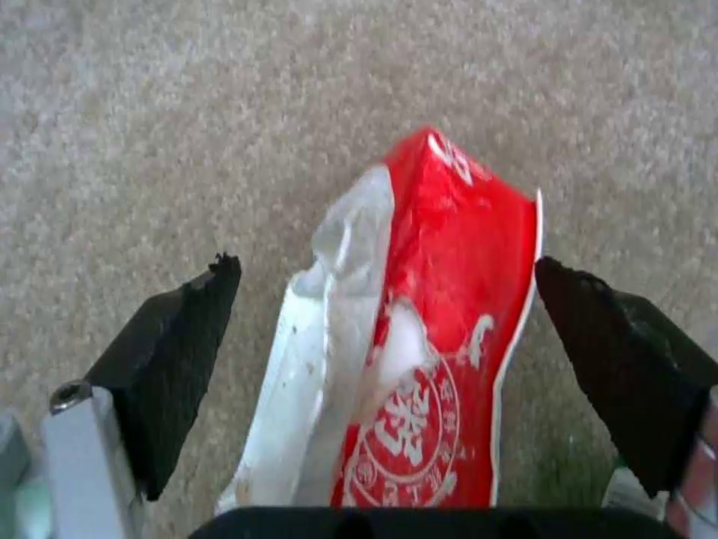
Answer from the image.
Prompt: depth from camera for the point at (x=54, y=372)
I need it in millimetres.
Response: 136 mm

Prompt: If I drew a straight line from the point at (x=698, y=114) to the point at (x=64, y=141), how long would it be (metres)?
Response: 0.290 m

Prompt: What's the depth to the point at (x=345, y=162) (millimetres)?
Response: 160 mm

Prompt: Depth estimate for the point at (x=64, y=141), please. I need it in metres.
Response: 0.163 m

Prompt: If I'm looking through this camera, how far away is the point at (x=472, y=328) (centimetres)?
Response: 11.3 cm

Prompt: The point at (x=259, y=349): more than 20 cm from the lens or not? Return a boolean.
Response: false

